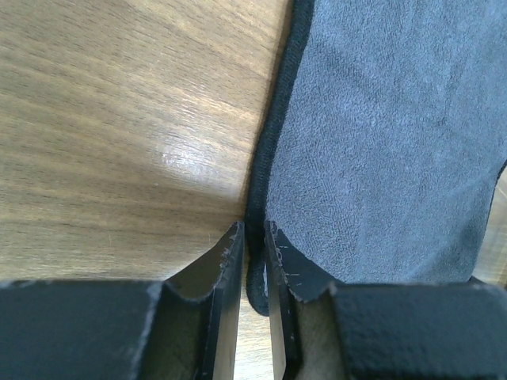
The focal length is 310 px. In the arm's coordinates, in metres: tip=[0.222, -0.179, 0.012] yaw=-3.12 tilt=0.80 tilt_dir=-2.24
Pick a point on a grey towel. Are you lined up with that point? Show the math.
Grey towel: at (386, 164)
Spot straight below the gripper: (249, 221)
Gap right in the image: about 0.101 m
Gap up in the image: about 0.016 m
Image right, in the arm's axes = (cos(yaw), sin(yaw)) = (cos(-3.12), sin(-3.12)) = (-1.000, -0.022)
Image up, in the arm's axes = (-sin(yaw), cos(yaw)) = (0.022, -1.000)
Move = gap right * image right + gap up * image up = 0.101 * (-1.000, -0.022) + 0.016 * (0.022, -1.000) = (-0.101, -0.018) m
New position = tip + move = (0.222, -0.179) + (-0.101, -0.018) = (0.121, -0.197) m
Distance to move = sqrt((-0.101)^2 + (-0.018)^2) = 0.103 m
Lined up (within 0.02 m)? 0.103 >= 0.02, so no
